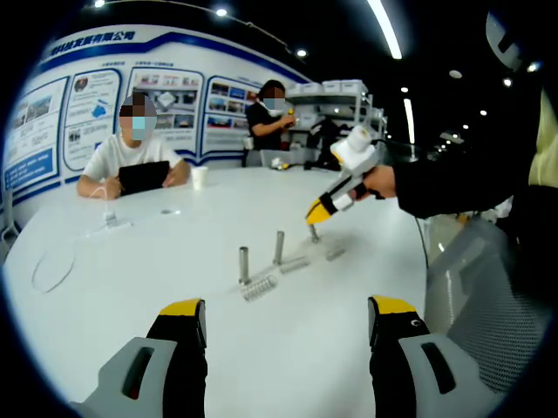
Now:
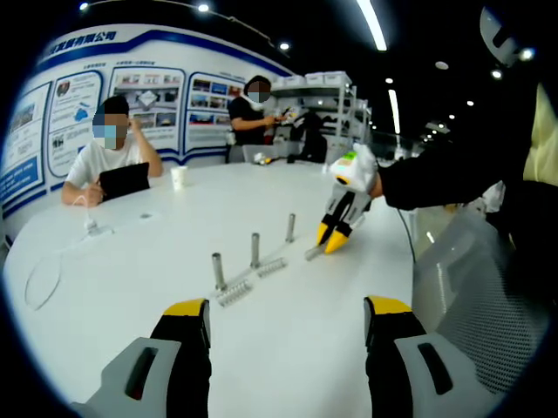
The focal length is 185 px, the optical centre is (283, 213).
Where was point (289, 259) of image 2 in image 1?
[312, 259]
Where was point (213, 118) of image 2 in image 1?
[230, 122]
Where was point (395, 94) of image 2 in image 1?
[410, 103]
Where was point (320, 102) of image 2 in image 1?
[336, 110]
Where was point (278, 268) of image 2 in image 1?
[301, 266]
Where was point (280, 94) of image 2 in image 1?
[297, 101]
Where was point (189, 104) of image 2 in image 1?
[207, 108]
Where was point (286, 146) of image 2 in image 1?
[303, 153]
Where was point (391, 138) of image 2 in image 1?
[405, 148]
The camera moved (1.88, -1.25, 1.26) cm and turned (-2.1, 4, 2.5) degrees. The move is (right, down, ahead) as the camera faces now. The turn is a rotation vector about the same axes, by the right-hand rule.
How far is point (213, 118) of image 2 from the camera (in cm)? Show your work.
In image 1: (230, 122)
Lens distortion: too large to triangulate
Depth ≈ 217.0 cm
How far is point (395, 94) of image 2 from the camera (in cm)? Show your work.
In image 1: (410, 103)
Lens distortion: too large to triangulate
Depth ≈ 314.6 cm
